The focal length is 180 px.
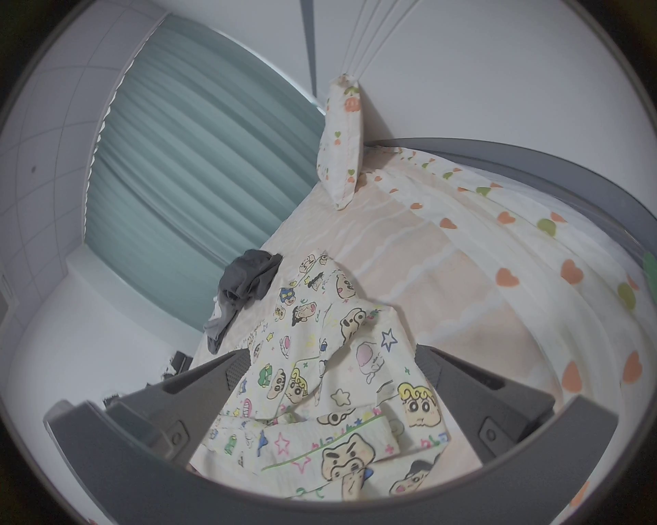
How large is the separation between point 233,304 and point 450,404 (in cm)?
77.8

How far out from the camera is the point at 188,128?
3.388 feet

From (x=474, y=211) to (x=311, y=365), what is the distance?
29.7 centimetres

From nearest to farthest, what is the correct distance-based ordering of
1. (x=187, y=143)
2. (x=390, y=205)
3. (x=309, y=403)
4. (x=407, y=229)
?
(x=309, y=403) → (x=407, y=229) → (x=390, y=205) → (x=187, y=143)

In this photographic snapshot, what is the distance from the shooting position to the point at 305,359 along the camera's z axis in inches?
9.37

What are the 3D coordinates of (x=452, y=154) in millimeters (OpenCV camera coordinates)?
(261, -226, 287)

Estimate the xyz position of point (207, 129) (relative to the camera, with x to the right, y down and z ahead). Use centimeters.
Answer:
(-100.9, -111.4, 108.0)

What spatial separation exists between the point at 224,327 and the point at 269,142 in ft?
4.53

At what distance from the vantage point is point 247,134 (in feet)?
3.84

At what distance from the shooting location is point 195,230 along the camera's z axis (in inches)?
59.91

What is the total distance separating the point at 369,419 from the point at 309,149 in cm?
161.6

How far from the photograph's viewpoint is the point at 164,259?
1626 millimetres

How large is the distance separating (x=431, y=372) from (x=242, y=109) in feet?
5.84

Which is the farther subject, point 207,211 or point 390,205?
point 207,211

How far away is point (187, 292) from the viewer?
6.257 ft

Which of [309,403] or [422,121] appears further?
[422,121]

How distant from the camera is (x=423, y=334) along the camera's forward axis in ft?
0.51

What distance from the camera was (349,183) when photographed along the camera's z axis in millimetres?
528

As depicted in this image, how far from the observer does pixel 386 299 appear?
21.6cm

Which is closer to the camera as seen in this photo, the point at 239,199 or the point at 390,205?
the point at 390,205

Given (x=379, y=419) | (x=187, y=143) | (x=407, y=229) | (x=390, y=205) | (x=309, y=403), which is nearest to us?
(x=379, y=419)

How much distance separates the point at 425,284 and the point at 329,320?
133mm

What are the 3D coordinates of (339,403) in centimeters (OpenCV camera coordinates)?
(1.3, 15.5, 16.4)
